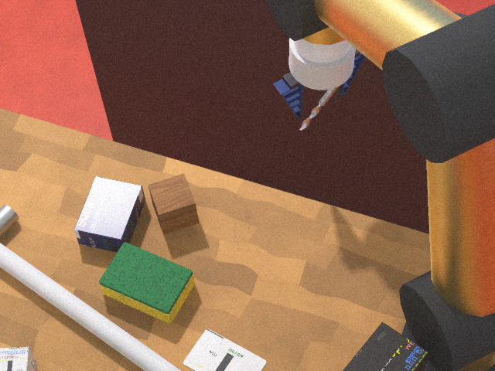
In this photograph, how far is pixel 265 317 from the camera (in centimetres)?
140.8

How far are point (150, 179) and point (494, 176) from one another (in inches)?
23.41

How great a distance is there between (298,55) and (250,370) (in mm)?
375

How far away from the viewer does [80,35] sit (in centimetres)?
248.2

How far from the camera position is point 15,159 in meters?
1.559

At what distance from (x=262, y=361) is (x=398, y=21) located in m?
0.496

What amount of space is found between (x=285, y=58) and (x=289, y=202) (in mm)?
290

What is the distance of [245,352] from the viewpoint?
1382mm

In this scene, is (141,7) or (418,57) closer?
(418,57)

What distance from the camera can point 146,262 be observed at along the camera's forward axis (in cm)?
142.2

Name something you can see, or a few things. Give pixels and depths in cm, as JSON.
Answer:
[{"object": "box", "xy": [110, 214], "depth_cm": 145.8}, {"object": "sponge", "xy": [147, 282], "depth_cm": 140.6}]

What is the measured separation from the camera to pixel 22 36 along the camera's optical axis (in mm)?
2491

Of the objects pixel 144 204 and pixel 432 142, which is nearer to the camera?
pixel 432 142

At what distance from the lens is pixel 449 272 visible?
115.9 cm

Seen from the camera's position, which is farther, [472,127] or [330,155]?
[330,155]

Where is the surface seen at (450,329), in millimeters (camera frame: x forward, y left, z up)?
(1192, -209, -148)

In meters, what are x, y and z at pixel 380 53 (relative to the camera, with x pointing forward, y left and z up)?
(1.075, -0.123, 0.122)

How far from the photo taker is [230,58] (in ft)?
5.732
